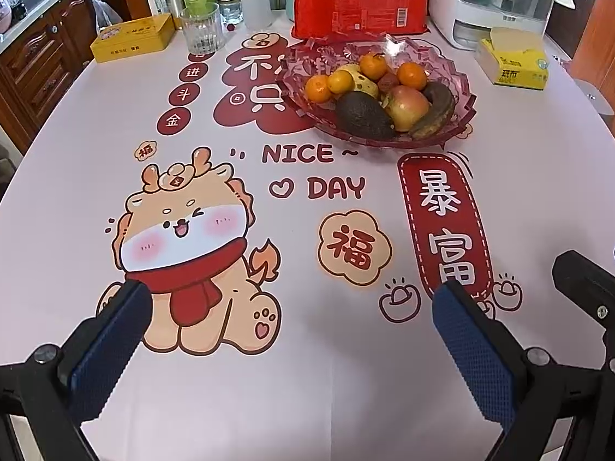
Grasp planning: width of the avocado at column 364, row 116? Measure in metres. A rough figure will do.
It measures about 0.07 metres.

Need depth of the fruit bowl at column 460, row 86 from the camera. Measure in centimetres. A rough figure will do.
It's roughly 43 centimetres from the lens.

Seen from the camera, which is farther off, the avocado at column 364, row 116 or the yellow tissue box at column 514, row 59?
Probably the yellow tissue box.

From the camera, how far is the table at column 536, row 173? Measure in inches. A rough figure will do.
Close to 16 inches.

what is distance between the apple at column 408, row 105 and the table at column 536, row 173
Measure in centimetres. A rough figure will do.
I'd say 23 centimetres.

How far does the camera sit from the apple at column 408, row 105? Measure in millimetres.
It's 404 millimetres away.

